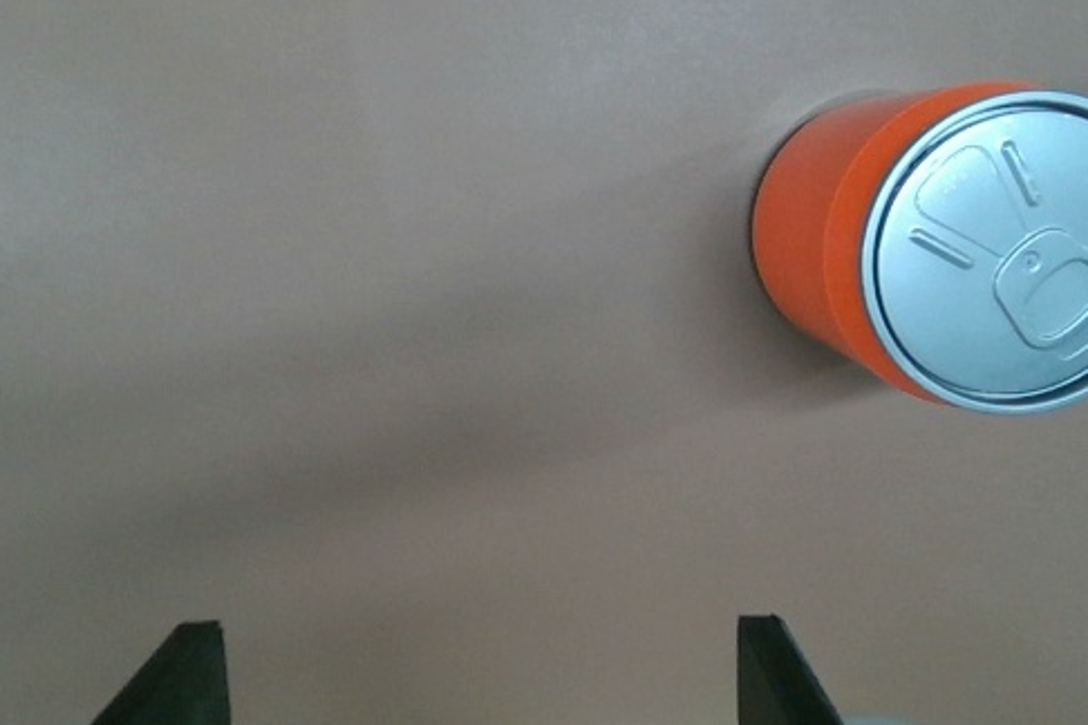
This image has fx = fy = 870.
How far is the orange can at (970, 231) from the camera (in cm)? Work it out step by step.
Actual size ~ 16.7 cm
Endpoints: (970, 86), (970, 408)
Size in the image = 408 - 86 = 322 px
Distance from the camera = focal length * actual size / size in the image = 870 * 16.7 / 322 = 45.1 cm
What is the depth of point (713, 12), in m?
0.604
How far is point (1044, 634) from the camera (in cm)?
69.3
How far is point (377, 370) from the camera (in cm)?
65.9
